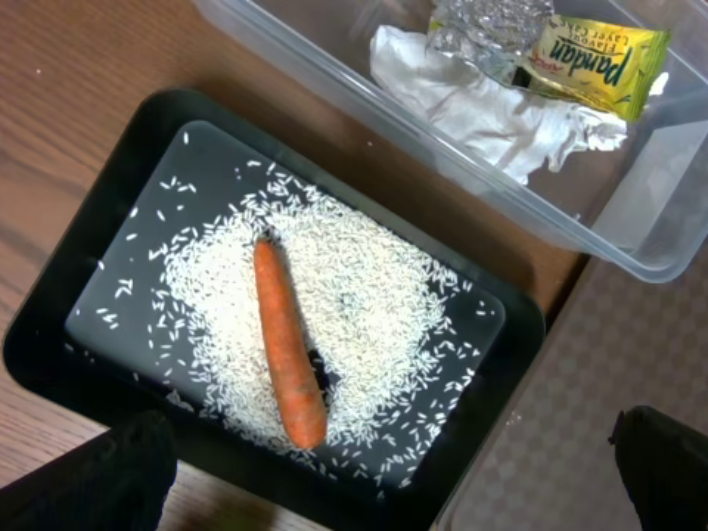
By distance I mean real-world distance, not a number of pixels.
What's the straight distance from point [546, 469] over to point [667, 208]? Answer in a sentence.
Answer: The actual distance between point [546, 469] and point [667, 208] is close to 8.1 inches.
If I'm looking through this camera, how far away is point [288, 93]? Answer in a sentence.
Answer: The camera is separated from point [288, 93] by 12.1 inches.
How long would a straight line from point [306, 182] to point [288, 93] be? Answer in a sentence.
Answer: The distance separating point [306, 182] and point [288, 93] is roughly 2.2 inches.
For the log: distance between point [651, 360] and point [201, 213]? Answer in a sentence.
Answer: The distance separating point [651, 360] and point [201, 213] is roughly 13.3 inches.
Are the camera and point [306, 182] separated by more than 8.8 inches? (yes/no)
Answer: yes
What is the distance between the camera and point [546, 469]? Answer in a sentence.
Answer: The distance from the camera to point [546, 469] is 13.5 inches.
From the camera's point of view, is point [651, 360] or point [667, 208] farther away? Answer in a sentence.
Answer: Comparing point [651, 360] and point [667, 208], the more distant object is point [651, 360].
